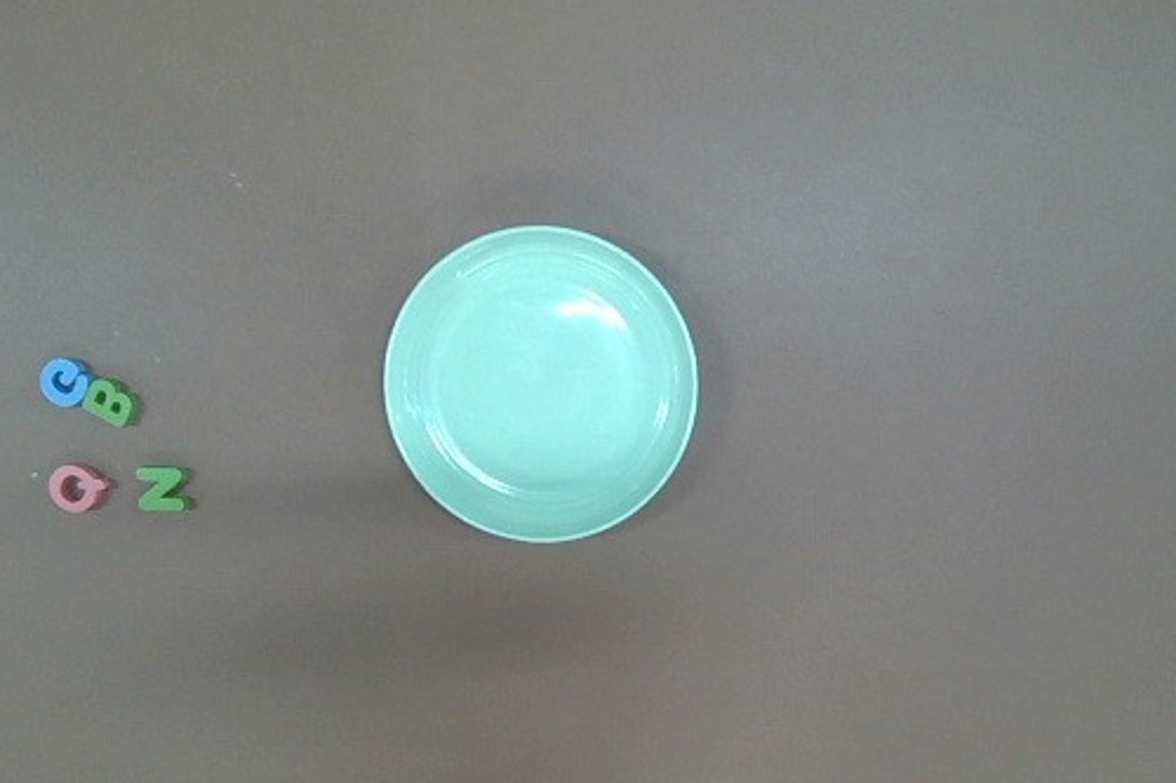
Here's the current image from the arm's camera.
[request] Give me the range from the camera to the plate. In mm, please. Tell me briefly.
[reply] That's 595 millimeters.
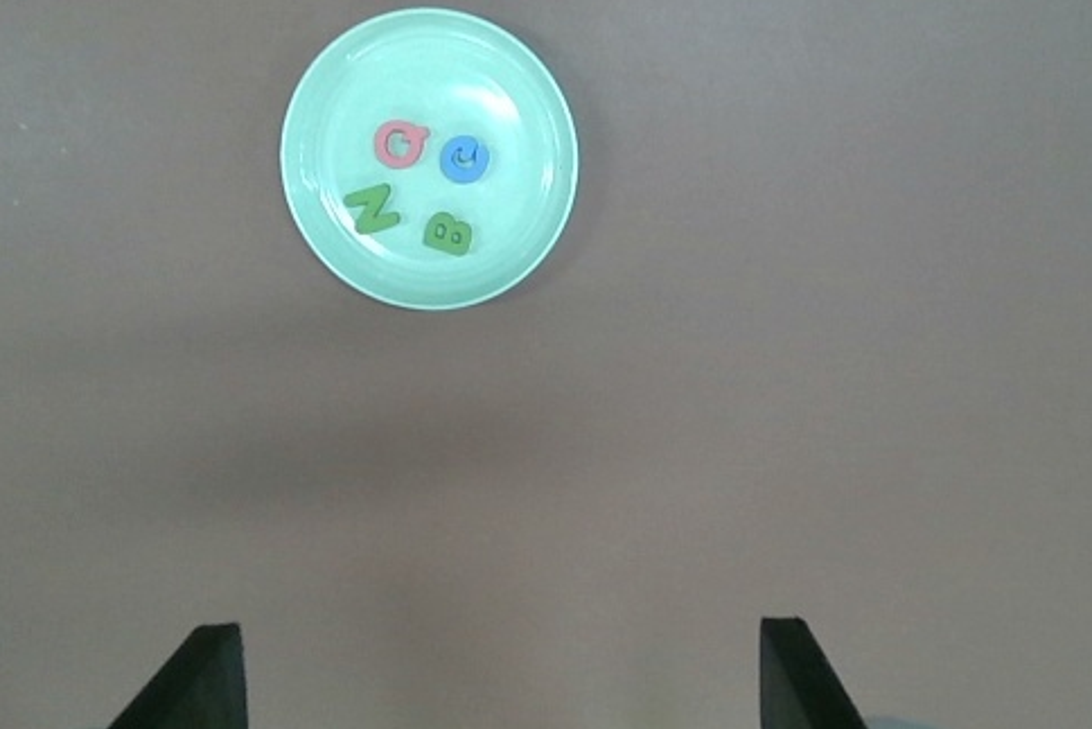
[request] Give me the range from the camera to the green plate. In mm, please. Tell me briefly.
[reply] That's 602 millimeters.
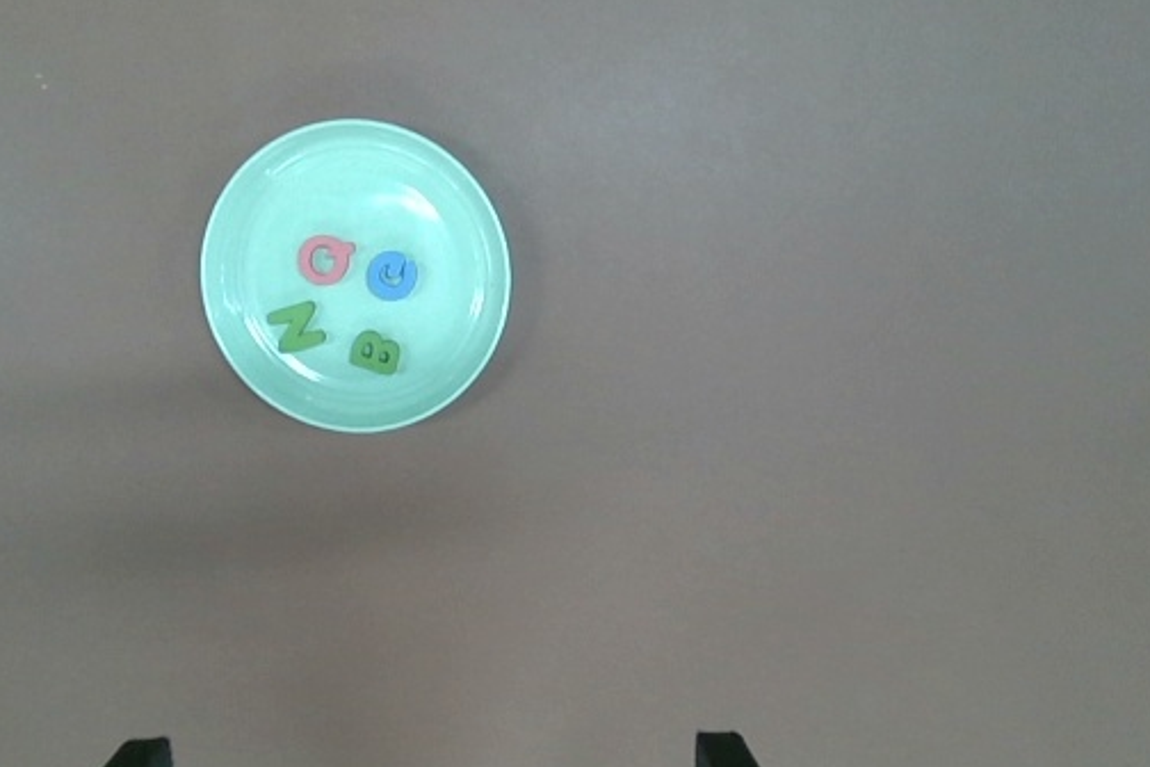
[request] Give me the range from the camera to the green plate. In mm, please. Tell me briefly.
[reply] That's 585 millimeters.
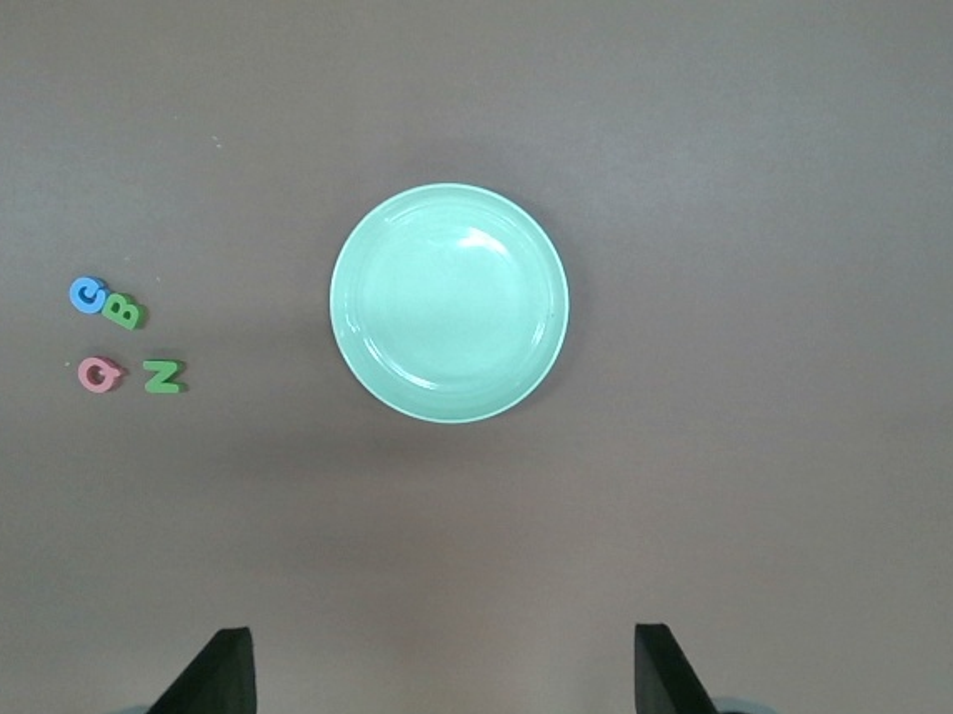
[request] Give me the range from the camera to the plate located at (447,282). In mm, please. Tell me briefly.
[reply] That's 552 millimeters.
